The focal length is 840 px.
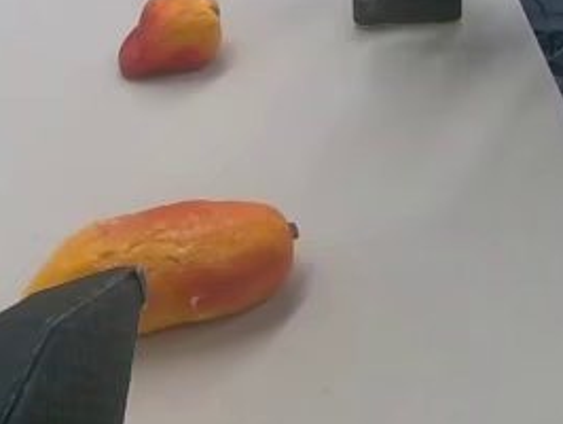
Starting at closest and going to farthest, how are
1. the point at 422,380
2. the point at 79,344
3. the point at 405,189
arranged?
the point at 79,344
the point at 422,380
the point at 405,189

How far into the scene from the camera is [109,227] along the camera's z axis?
0.348 metres

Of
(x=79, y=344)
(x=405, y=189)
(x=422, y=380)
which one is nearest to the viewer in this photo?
(x=79, y=344)

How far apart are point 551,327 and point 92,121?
300 millimetres

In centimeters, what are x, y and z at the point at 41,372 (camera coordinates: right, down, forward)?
(-2.0, 1.3, 7.1)

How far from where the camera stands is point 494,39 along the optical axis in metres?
0.526

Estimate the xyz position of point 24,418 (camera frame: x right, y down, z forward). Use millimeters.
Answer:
(-20, 16, 66)

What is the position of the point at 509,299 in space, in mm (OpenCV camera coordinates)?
(99, 38, 360)

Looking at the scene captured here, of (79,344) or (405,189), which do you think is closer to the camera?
(79,344)

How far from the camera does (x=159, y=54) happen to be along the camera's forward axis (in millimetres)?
523

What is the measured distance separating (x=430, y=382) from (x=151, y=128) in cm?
24.6

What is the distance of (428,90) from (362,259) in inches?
5.89

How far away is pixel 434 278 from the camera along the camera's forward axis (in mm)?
374

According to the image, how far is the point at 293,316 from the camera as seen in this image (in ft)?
1.192

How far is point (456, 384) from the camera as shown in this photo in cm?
32.8

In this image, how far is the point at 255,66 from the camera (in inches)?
21.11

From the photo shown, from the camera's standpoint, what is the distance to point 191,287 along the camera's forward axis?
334 mm

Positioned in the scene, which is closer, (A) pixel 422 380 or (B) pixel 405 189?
(A) pixel 422 380

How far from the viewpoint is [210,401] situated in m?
0.334

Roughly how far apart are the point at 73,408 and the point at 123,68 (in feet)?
1.591

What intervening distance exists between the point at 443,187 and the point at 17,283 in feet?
0.700

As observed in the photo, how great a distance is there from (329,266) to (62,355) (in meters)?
0.315

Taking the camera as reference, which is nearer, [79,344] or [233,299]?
[79,344]
